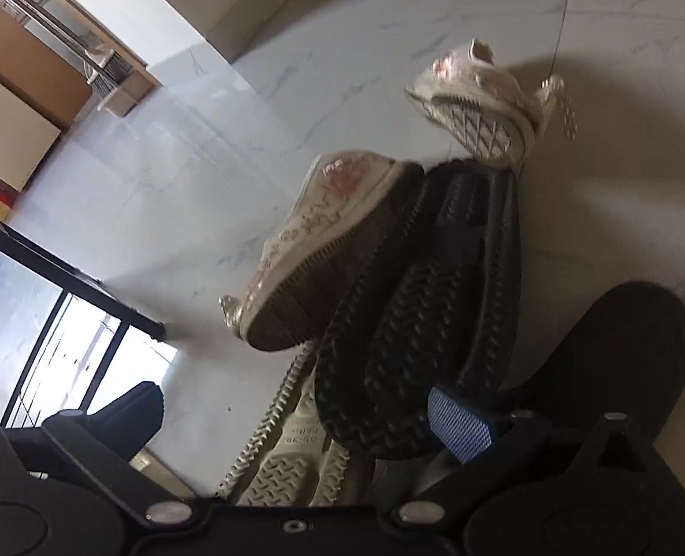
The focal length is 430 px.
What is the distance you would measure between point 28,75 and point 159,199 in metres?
2.088

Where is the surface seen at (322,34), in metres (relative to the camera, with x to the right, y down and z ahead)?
(-0.028, -0.481, 0.754)

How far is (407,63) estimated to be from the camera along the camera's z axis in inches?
21.83

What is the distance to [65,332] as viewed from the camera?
71.1cm

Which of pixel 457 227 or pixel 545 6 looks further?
pixel 545 6

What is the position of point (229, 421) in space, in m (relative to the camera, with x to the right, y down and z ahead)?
(-0.112, 0.146, 0.407)

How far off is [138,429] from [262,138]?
61.2 centimetres

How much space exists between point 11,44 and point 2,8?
0.274 meters

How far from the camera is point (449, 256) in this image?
30.0 centimetres

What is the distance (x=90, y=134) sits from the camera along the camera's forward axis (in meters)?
1.540

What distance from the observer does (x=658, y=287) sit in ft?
0.799

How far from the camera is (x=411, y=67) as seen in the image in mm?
545

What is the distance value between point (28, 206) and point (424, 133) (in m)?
2.080

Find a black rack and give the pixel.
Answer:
[6, 278]

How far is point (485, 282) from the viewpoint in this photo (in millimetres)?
272

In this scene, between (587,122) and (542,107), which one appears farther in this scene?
(587,122)

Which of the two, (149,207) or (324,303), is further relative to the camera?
(149,207)

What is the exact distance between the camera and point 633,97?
0.338 m
